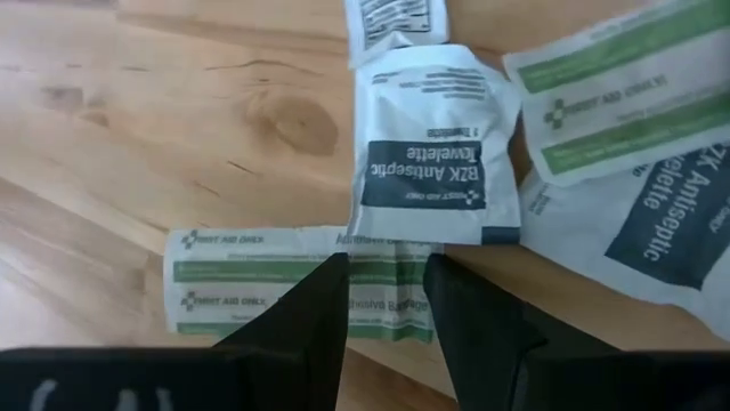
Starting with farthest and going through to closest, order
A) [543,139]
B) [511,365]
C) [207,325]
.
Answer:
[207,325] → [543,139] → [511,365]

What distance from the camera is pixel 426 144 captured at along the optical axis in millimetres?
93

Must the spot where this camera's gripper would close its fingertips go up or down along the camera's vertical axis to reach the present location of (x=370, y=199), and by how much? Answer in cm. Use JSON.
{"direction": "up", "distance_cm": 2.1}

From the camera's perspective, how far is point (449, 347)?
9.4 cm

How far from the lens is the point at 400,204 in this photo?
0.10 meters

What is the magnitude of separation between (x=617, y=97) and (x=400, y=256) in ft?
0.21

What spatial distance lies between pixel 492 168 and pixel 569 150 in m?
0.02

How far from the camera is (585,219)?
0.283 feet

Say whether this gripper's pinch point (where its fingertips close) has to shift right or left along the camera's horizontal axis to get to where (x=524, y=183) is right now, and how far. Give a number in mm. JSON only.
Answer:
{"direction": "right", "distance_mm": 29}

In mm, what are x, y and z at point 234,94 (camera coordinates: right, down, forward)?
(-43, -37, 118)

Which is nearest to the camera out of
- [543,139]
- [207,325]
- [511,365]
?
[511,365]

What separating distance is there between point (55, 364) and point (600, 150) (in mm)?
100

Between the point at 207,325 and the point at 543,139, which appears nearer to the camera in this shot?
the point at 543,139

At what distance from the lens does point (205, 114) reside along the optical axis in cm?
12.2

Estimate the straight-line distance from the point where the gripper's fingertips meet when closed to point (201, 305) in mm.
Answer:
64

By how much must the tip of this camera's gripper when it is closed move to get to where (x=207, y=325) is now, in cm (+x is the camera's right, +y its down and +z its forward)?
(-6.1, 1.8, 0.6)

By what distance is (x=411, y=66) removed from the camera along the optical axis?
95 millimetres

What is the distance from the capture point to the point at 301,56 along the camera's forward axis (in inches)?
4.31

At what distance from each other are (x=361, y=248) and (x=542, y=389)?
0.192 feet

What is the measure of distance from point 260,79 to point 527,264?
9.4 cm

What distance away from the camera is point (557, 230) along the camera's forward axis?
0.09 m

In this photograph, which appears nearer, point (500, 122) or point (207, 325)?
point (500, 122)

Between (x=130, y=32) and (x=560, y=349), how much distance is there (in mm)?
158

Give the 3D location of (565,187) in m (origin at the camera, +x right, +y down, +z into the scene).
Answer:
(0.047, -0.005, 0.088)

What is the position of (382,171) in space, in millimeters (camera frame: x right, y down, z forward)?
(4, -9, 96)

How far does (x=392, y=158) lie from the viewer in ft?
0.31

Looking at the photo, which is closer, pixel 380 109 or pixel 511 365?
pixel 511 365
